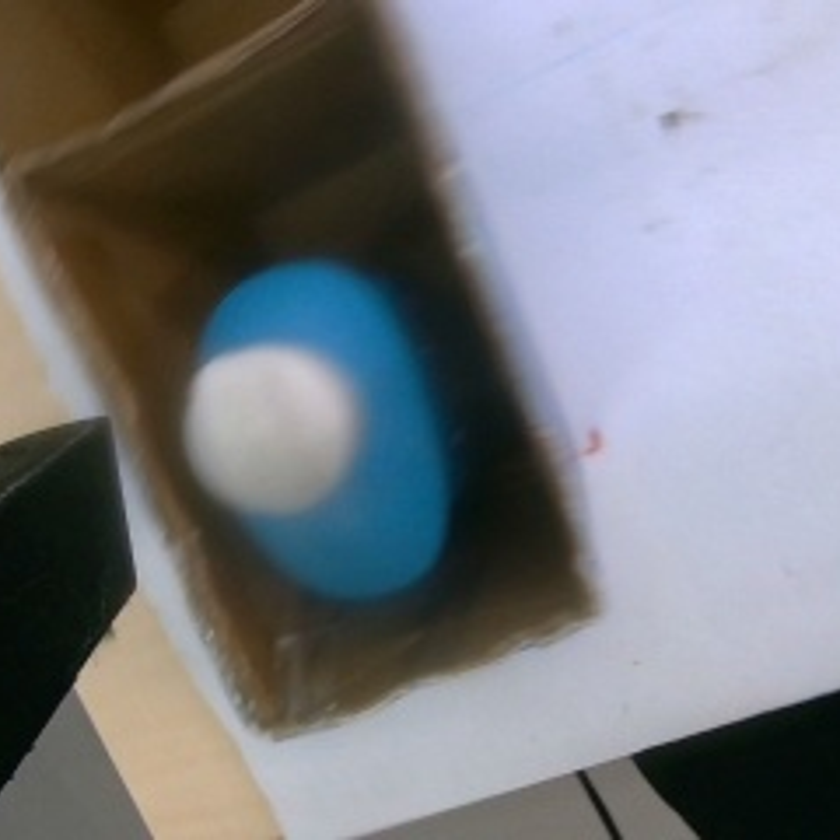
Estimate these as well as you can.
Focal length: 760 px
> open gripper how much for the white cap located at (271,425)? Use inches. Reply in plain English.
The real-world width of the white cap located at (271,425) is close to 1.3 in.
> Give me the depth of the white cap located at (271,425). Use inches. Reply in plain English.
The depth at the white cap located at (271,425) is 5.6 in.
